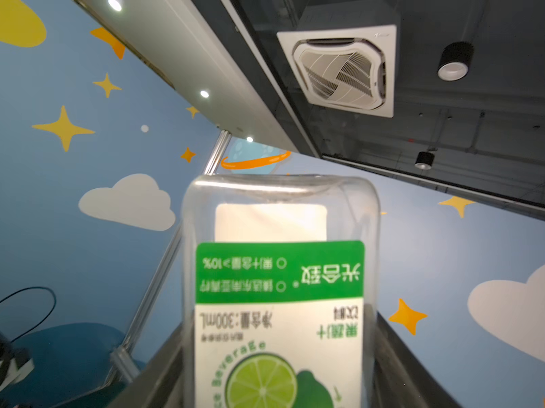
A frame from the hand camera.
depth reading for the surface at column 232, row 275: 66 mm.
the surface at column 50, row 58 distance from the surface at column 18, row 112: 133 mm.
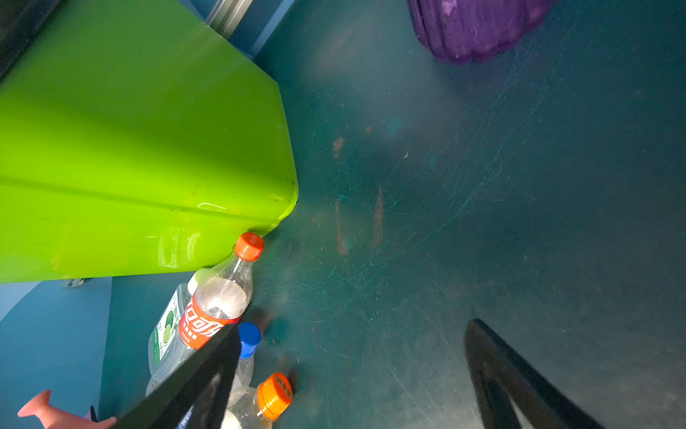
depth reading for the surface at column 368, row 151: 246 mm.
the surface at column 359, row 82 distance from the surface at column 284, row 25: 235 mm.
